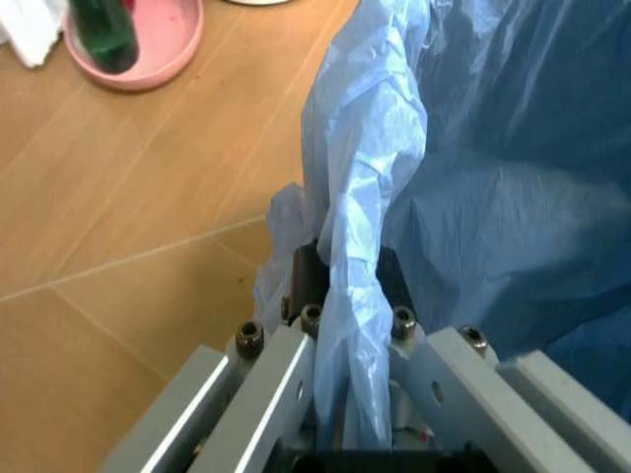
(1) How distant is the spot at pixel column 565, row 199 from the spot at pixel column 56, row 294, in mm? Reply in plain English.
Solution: 527 mm
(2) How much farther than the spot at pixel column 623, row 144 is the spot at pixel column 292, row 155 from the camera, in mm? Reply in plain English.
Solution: That's about 323 mm.
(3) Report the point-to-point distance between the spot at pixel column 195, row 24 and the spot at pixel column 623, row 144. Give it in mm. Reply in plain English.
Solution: About 575 mm apart.
